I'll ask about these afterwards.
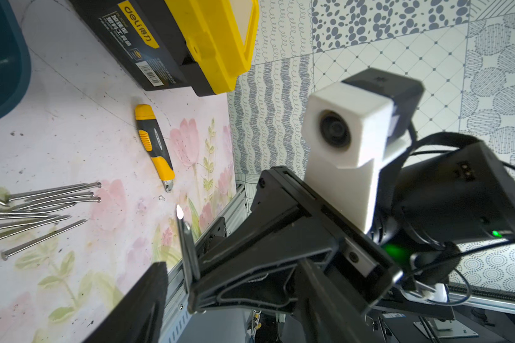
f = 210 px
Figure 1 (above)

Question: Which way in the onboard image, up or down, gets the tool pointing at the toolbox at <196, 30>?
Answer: up

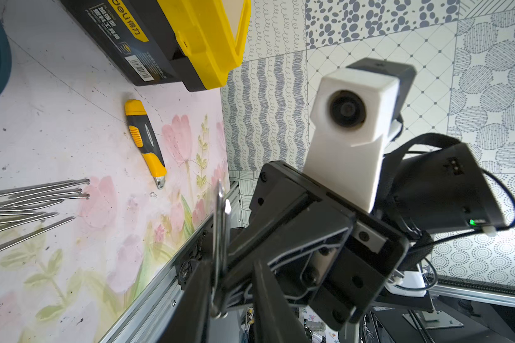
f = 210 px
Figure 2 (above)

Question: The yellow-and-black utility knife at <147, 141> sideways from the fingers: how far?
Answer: 136 mm to the left

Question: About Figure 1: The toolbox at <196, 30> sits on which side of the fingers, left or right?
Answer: left

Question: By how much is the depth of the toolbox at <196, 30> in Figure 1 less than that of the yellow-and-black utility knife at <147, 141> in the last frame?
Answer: 117 mm

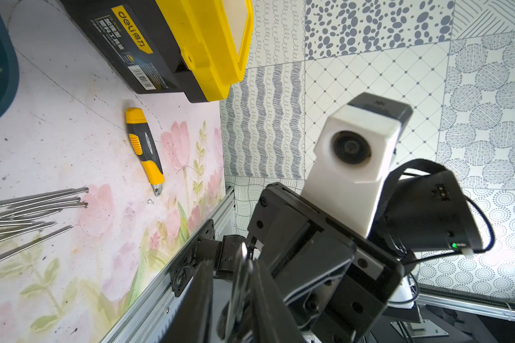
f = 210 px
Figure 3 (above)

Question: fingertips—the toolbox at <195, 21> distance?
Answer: 213 mm

